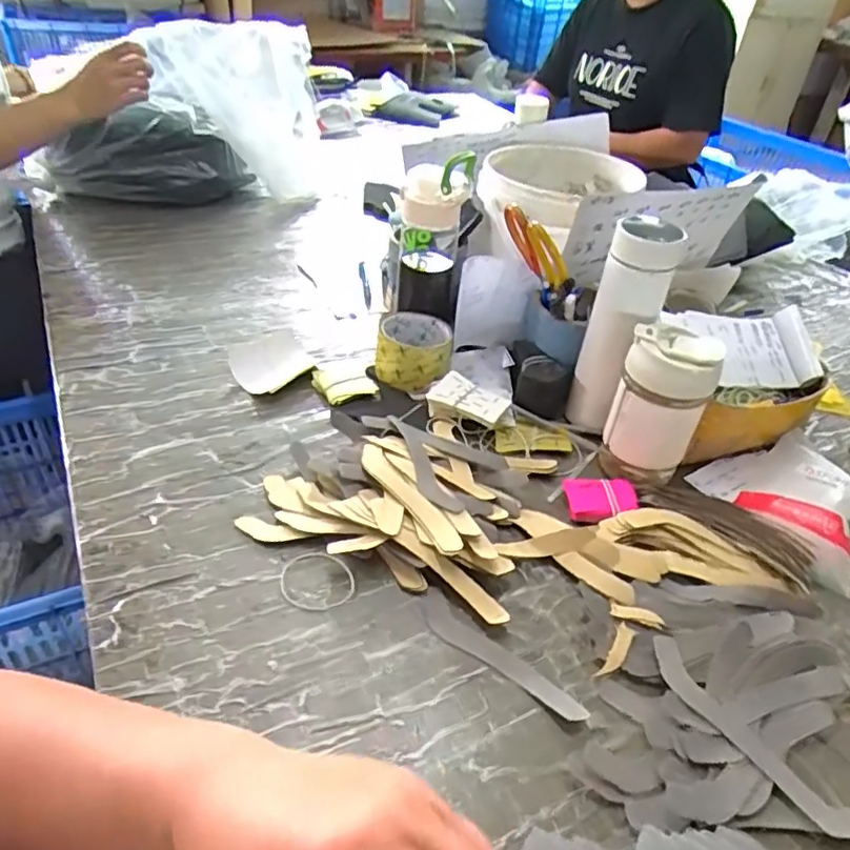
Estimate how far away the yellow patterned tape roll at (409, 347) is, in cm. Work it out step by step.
Edges: (411, 312), (411, 393)
True size ≈ 9.7 cm
Size in pixels = 393 - 312 = 81 px
Focal length ≈ 630 px
Distance = focal length · true size / size in pixels = 630 · 9.7 / 81 = 75.4 cm
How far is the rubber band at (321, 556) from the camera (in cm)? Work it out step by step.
Edges: (278, 582), (355, 582)
True size ≈ 6.4 cm
Size in pixels = 355 - 278 = 77 px
Distance = focal length · true size / size in pixels = 630 · 6.4 / 77 = 52.4 cm
